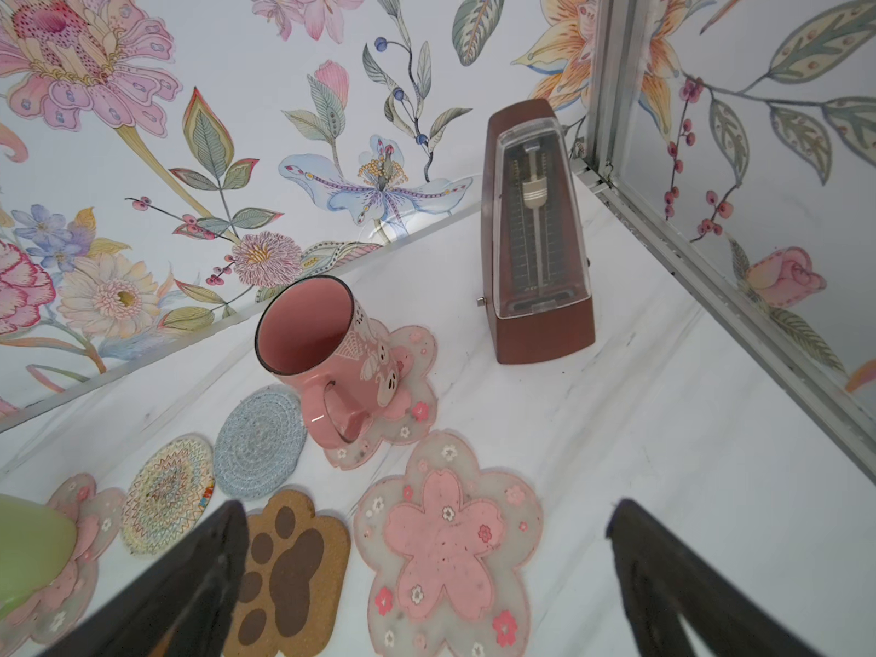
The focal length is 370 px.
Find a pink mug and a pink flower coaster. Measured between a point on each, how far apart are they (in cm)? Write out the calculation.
Pink mug: at (334, 373), depth ≈ 27.5 cm
Pink flower coaster: at (447, 523), depth ≈ 29.6 cm
Difference across the image ≈ 14.5 cm
Depth difference = 29.6 − 27.5 = 2.1 cm
Total distance = √(difference across the image² + depth difference²) = √(14.5² + 2.1²) = 14.7 cm
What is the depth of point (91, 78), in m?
0.321
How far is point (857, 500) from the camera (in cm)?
24.1
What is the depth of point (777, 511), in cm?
24.8
